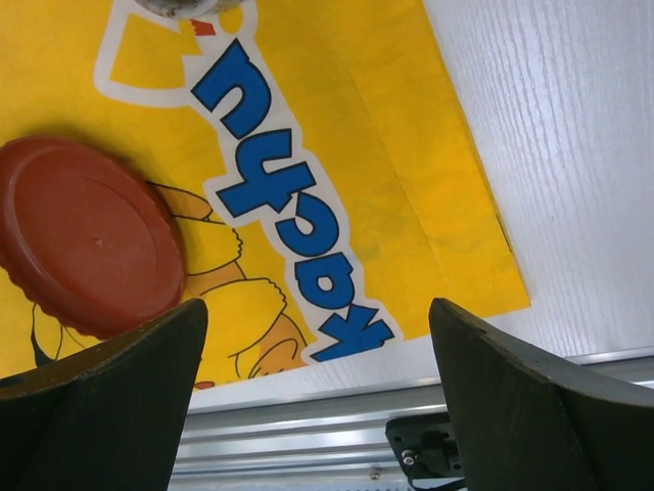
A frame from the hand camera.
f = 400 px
**Pick the farther one: the plate at pixel (87, 235) or the aluminium rail at pixel (307, 430).**
The farther one is the aluminium rail.

**Say the depth of the point at (180, 70).**
23.9 centimeters, roughly.

**What's the camera-distance offset of the point at (172, 285) beyond the point at (213, 23)?**
Approximately 9.3 centimeters.

**For this image, determine the depth of the point at (239, 471).**
Around 43.2 centimeters.

**Tell me the distance from the camera to the point at (166, 76).**
Around 24.3 centimeters.

